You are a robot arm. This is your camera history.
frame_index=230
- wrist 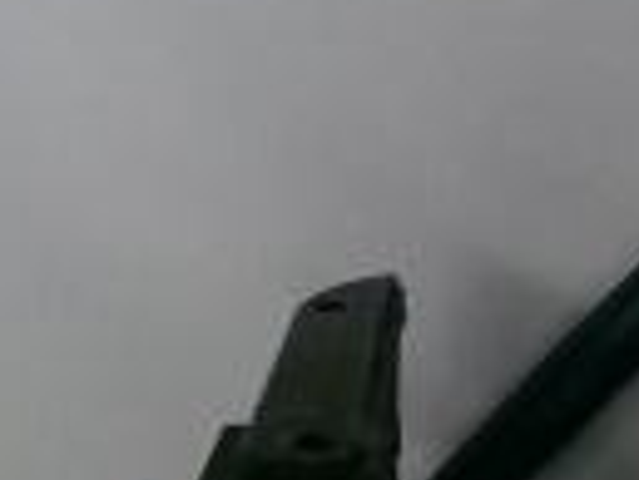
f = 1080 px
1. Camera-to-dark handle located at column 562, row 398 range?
0.109 m
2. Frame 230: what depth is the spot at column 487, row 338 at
0.114 m
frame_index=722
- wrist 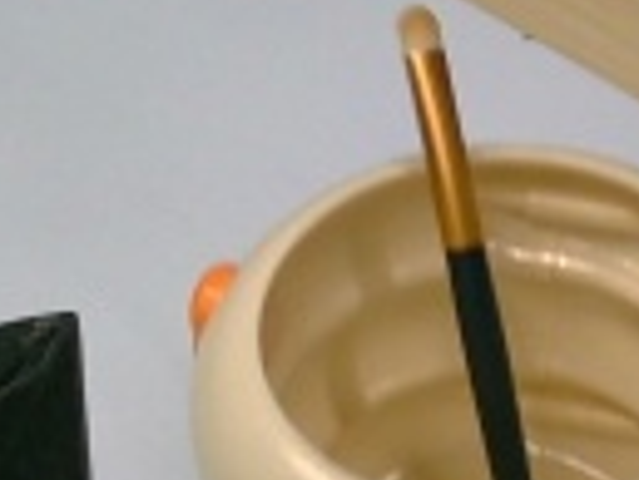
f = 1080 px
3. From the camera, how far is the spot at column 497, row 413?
0.181 m
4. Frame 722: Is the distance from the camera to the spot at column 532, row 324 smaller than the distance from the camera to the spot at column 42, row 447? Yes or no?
No
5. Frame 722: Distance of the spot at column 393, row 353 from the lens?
0.230 m
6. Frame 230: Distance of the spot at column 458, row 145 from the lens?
0.114 m
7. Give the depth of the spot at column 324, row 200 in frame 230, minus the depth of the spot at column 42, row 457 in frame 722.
0.035 m
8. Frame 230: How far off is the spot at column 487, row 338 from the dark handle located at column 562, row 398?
0.010 m
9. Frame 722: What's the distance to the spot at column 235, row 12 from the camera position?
0.437 m
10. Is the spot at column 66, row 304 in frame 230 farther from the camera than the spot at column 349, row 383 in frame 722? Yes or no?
No
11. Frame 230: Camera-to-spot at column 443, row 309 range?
0.115 m
